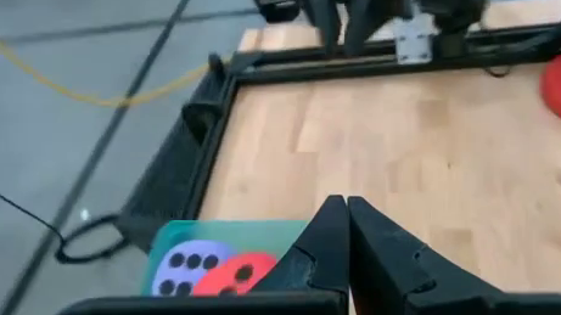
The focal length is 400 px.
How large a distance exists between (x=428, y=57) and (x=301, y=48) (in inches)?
8.44

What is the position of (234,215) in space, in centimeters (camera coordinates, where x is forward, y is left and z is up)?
(51.0, 5.8, -7.4)

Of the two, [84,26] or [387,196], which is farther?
[84,26]

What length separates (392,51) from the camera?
24.18 inches

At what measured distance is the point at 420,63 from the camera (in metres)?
0.589

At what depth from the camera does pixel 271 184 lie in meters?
0.527

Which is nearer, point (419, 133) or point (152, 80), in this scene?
point (419, 133)

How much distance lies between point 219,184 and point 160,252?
0.144 meters

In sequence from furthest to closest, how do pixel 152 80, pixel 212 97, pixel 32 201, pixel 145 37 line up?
pixel 145 37, pixel 152 80, pixel 32 201, pixel 212 97

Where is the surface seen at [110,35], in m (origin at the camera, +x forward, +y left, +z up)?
(2.636, 1.117, 0.804)

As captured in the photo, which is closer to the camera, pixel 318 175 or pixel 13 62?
pixel 318 175

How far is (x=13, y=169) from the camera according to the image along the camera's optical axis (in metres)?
1.984

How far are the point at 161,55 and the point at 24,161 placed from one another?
35.25 inches

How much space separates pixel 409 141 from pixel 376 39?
222mm

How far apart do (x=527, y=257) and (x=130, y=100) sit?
2078mm

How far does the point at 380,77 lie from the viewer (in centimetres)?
60.4

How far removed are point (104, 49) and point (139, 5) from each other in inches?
19.89

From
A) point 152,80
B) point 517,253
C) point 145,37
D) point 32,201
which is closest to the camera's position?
point 517,253

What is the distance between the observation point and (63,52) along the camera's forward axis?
103.22 inches

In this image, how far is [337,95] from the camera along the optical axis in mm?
601

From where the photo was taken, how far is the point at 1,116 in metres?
2.310

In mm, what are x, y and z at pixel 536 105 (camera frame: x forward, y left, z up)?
(501, -344, 70)

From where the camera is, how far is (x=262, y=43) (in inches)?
27.77
